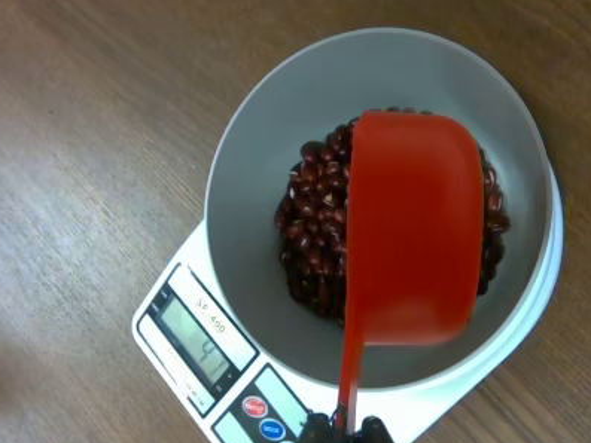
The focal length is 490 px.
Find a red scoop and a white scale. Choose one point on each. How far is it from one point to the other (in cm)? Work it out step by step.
Red scoop: pixel (414, 189), depth ≈ 9.8 cm
White scale: pixel (246, 399), depth ≈ 24.8 cm
Gap across the image ≈ 10.8 cm
Depth gap = 24.8 - 9.8 = 15.0 cm
Distance = √(gap across the image² + depth gap²) = √(10.8² + 15.0²) = 18.5 cm
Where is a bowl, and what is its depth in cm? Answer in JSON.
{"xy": [372, 69], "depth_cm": 17.3}
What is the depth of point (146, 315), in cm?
27.2
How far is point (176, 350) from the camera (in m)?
0.265
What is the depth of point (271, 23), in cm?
27.2
